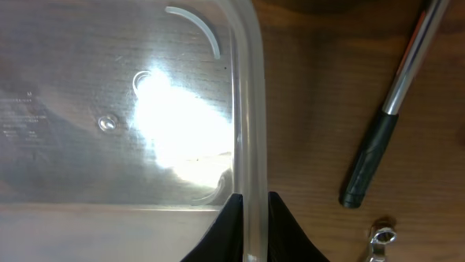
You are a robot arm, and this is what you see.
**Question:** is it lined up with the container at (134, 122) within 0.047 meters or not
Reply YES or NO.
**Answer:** NO.

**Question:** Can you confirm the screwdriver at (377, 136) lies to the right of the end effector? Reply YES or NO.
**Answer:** YES.

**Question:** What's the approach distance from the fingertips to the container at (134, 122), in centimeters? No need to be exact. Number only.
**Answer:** 8

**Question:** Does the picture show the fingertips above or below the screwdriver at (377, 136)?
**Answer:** Below.

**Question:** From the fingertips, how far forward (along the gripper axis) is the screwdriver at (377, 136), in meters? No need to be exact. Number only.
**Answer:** 0.07

